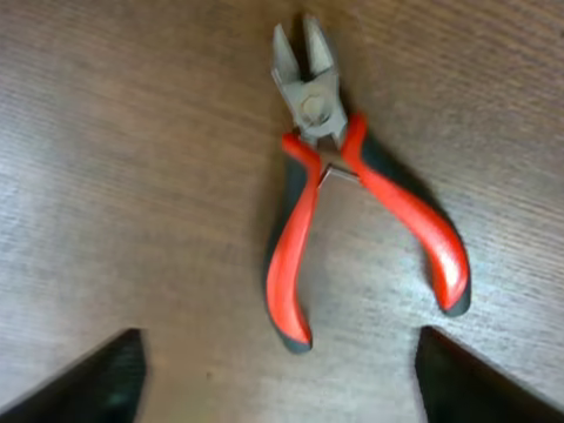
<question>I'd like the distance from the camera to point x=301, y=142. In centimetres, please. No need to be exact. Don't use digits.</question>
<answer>Eleven centimetres.</answer>
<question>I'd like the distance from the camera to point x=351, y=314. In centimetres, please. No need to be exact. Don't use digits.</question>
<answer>Fifteen centimetres.</answer>
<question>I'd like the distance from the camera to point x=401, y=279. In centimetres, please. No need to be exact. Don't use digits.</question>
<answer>Fourteen centimetres.</answer>
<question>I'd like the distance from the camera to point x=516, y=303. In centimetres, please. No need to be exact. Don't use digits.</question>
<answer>Fifteen centimetres.</answer>
